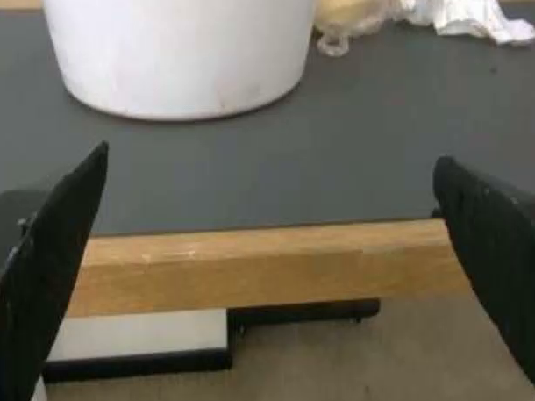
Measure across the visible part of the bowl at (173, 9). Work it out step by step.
Real size ≈ 17.3 cm
Edges: (42, 5), (314, 14)
Size in pixels = √((314 − 42)² + (14 − 5)²) = 272 px
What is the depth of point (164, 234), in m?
0.193
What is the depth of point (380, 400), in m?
1.082
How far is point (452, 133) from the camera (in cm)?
26.3
